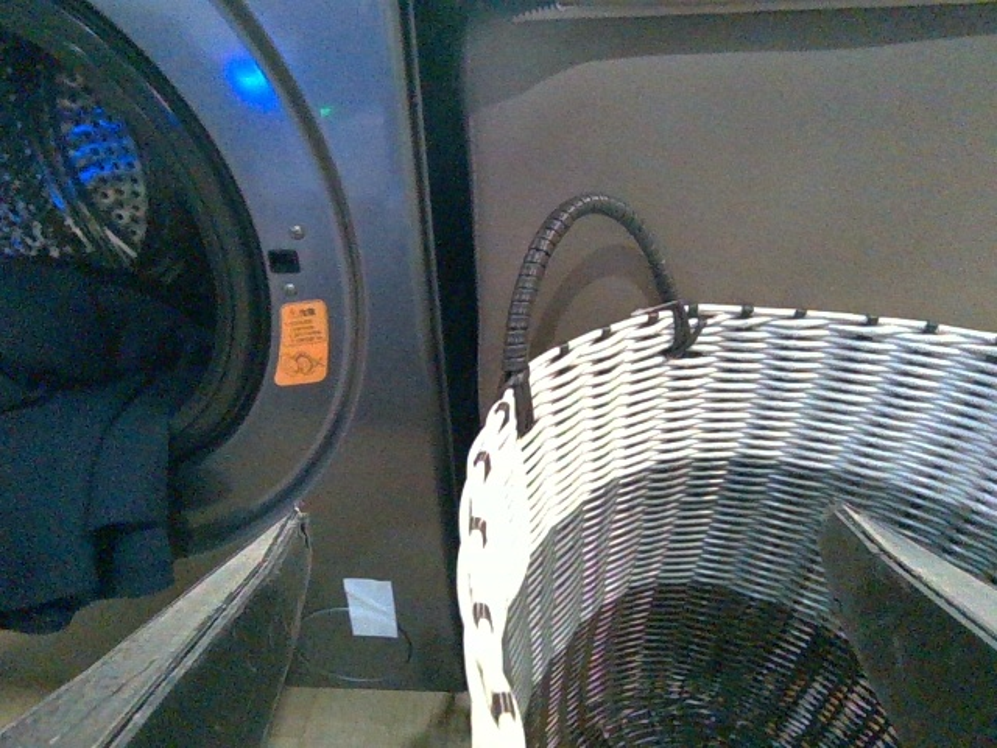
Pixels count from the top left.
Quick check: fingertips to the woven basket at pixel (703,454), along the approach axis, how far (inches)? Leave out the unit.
8.7

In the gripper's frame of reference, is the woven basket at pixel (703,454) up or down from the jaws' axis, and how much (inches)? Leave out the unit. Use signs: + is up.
-6.0

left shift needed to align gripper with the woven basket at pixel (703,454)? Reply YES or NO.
NO.

